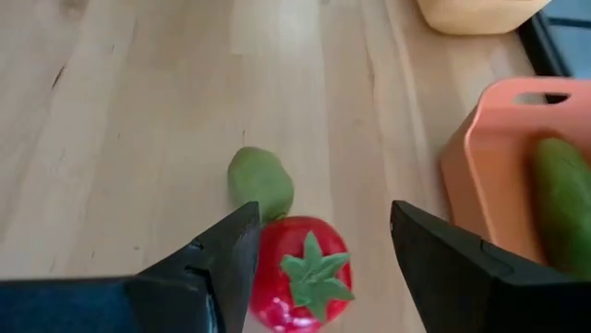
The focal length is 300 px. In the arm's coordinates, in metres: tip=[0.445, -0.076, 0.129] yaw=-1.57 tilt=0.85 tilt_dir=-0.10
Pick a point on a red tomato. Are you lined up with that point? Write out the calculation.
Red tomato: pixel (300, 269)
Where the gripper would land if lowered straight down: (302, 254)
Gap right in the picture ≈ -0.001 m
Gap up in the picture ≈ -0.008 m
Picture right, in the arm's axes = (cos(yaw), sin(yaw)) = (cos(-1.57), sin(-1.57)) = (0.001, -1.000)
Picture up, in the arm's axes = (-sin(yaw), cos(yaw)) = (1.000, 0.001)
Move = gap right * picture right + gap up * picture up = -0.001 * (0.001, -1.000) + (-0.008) * (1.000, 0.001) = (-0.008, 0.001) m
Goal = tip + move = (0.445, -0.076) + (-0.008, 0.001) = (0.437, -0.075) m
Length of the move = sqrt((-0.008)^2 + 0.001^2) = 0.008 m
Lined up (within 0.02 m)? 0.008 < 0.02, so yes
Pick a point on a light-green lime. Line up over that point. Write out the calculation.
Light-green lime: pixel (261, 181)
Where the gripper would land if lowered straight down: (302, 254)
Gap right in the picture ≈ -0.025 m
Gap up in the picture ≈ 0.053 m
Picture right, in the arm's axes = (cos(yaw), sin(yaw)) = (cos(-1.57), sin(-1.57)) = (0.001, -1.000)
Picture up, in the arm's axes = (-sin(yaw), cos(yaw)) = (1.000, 0.001)
Move = gap right * picture right + gap up * picture up = -0.025 * (0.001, -1.000) + 0.053 * (1.000, 0.001) = (0.053, 0.025) m
Goal = tip + move = (0.445, -0.076) + (0.053, 0.025) = (0.498, -0.051) m
Length of the move = sqrt(0.053^2 + 0.025^2) = 0.059 m
Lined up to begin with (within 0.02 m)? 0.059 >= 0.02, so no
